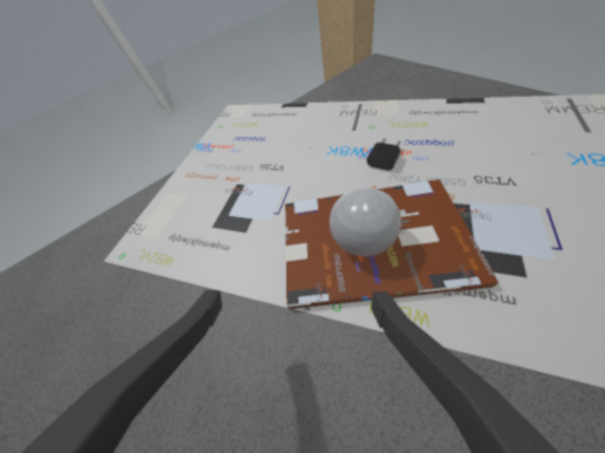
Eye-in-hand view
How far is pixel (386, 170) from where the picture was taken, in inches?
11.0
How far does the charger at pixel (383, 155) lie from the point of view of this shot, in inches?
10.7
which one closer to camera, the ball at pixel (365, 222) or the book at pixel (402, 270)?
ball
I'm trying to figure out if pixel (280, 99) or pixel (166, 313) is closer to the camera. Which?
pixel (166, 313)
